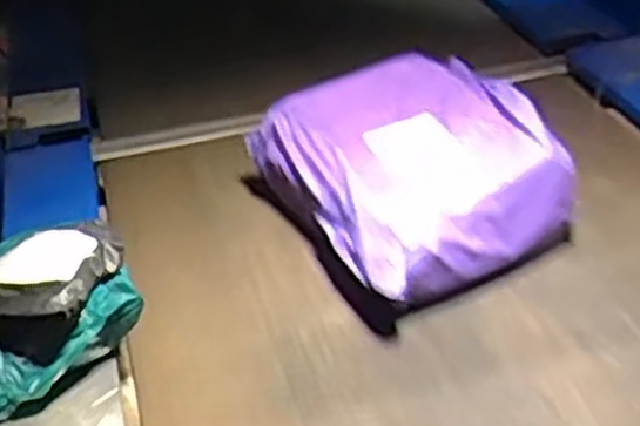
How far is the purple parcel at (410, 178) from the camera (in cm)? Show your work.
Endpoints: (352, 72), (497, 271)
Physical size ≈ 25.5 cm
Apparent size = √((497 − 352)² + (271 − 72)²) = 246 px
Focal length ≈ 930 px
Depth = focal length × physical size / apparent size = 930 × 25.5 / 246 = 96.4 cm
